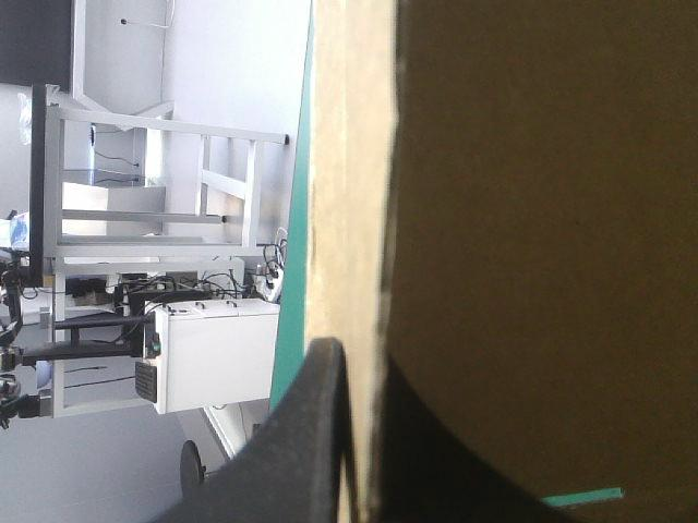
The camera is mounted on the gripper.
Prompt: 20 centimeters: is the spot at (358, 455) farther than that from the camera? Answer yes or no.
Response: no

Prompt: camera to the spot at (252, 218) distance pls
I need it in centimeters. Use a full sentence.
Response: In this image, the depth of the spot at (252, 218) is roughly 247 centimeters.

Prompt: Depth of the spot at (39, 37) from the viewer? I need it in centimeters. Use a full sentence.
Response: From where the picture was taken, the spot at (39, 37) is about 279 centimeters away.

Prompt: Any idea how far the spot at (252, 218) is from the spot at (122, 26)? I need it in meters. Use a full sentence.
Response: The 3D distance between the spot at (252, 218) and the spot at (122, 26) comes to 2.21 meters.

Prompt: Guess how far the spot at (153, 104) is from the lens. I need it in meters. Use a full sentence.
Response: The distance from the camera to the spot at (153, 104) is 3.97 meters.

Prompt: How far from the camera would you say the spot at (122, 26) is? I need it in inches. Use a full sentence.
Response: Relative to the camera, the spot at (122, 26) sits at a depth of 149 inches.

